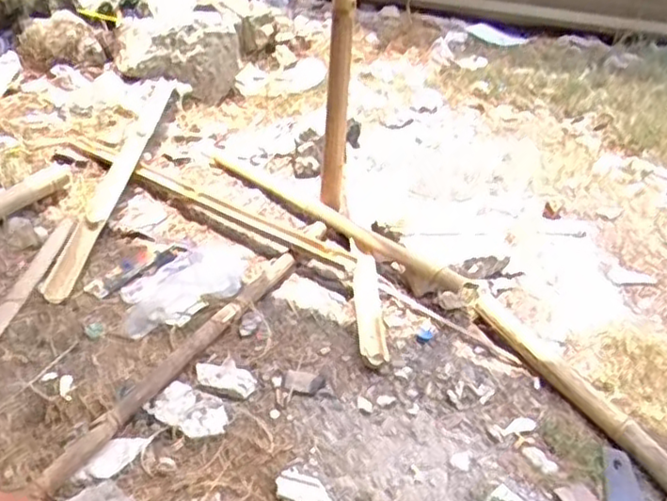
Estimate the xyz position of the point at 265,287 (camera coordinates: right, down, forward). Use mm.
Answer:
(-121, 66, 1245)

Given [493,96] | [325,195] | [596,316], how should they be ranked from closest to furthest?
1. [596,316]
2. [325,195]
3. [493,96]

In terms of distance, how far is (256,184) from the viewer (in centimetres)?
156.7

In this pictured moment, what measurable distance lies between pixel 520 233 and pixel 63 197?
968 millimetres

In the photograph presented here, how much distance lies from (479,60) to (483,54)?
0.165 ft

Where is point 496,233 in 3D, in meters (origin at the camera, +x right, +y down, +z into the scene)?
(0.348, -0.037, 1.490)

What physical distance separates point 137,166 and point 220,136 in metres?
0.277

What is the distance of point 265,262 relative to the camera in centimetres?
134.5

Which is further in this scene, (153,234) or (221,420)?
(153,234)

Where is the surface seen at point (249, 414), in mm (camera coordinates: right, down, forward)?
(-123, 241, 1023)

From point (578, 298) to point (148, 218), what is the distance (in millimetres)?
866

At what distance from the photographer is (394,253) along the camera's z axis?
132.8 cm

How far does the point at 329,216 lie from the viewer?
1.432 metres

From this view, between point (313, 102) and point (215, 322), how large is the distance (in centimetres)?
92.2

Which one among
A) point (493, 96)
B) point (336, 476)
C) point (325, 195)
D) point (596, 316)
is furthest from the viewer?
point (493, 96)

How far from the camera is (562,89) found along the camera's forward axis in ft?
6.627

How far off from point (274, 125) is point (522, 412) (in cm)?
104.6

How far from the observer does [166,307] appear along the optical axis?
3.842 ft

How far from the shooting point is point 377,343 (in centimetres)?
116.3

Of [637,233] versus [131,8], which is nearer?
[637,233]

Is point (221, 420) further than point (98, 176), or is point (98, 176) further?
point (98, 176)

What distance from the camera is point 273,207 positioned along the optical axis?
1.510 meters

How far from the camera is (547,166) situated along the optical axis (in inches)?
67.42
